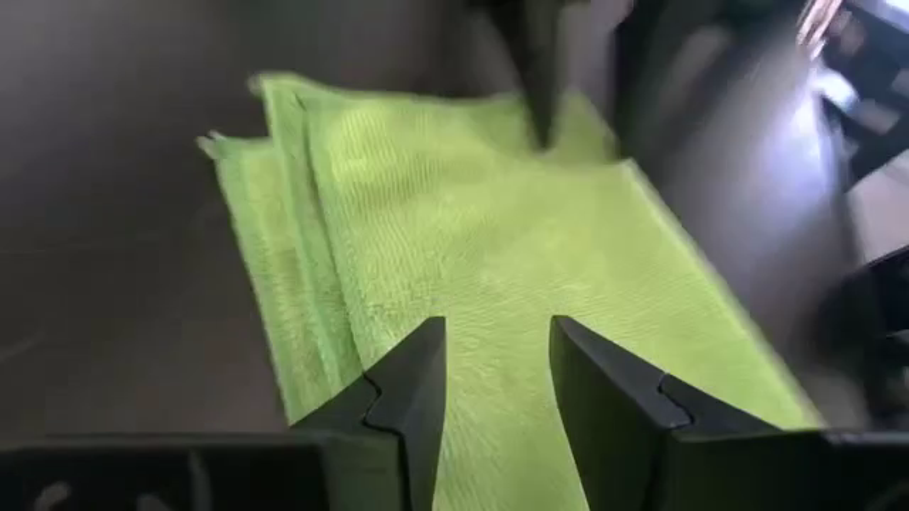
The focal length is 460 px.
**Question:** Left or right: which way must the jaws travel to line up with the green cloth @ (x=412, y=220)?
**Answer:** Left

**Question:** how far in front of the tool tip is the green cloth @ (x=412, y=220), along the approach
Roughly is fine.
**Answer:** 7 cm

